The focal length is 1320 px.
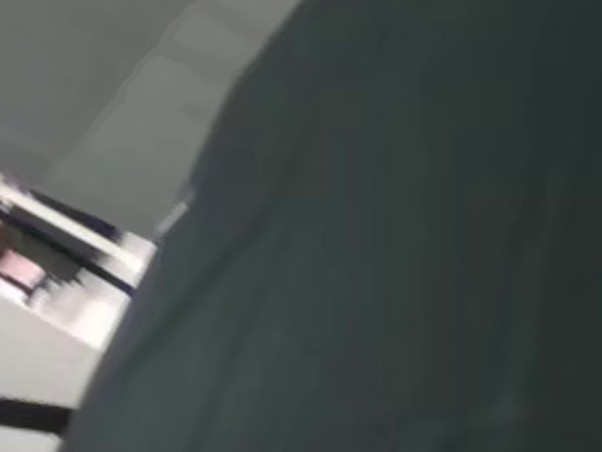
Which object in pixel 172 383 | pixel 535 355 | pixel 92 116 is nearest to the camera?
pixel 535 355

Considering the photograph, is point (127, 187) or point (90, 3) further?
point (127, 187)

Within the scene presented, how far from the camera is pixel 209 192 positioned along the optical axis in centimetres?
83.0

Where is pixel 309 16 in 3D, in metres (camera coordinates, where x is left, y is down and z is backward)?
(-0.006, -0.138, -0.874)

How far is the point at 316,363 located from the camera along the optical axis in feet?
1.48

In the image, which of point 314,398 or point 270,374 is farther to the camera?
point 270,374

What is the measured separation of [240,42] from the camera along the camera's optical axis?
1.40m

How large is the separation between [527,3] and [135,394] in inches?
12.06

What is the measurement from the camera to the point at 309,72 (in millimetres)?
761

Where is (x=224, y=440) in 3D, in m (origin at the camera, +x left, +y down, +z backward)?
(0.028, 0.079, -0.490)

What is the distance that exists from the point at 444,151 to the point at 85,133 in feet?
3.84

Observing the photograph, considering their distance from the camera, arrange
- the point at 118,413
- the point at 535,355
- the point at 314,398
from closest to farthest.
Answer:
the point at 535,355 < the point at 314,398 < the point at 118,413

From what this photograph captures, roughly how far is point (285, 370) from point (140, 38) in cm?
97.5

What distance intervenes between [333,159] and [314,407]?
190 mm

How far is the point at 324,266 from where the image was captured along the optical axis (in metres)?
0.51

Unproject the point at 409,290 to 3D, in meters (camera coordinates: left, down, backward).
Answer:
(-0.034, 0.020, -0.412)

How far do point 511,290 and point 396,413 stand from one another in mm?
50

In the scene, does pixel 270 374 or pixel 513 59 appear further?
pixel 270 374

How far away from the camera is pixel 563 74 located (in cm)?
39.9

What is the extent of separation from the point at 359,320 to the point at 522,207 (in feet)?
0.29

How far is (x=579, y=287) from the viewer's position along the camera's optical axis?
31.1 cm

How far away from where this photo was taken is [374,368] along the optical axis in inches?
15.69

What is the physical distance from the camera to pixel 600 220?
0.32 meters
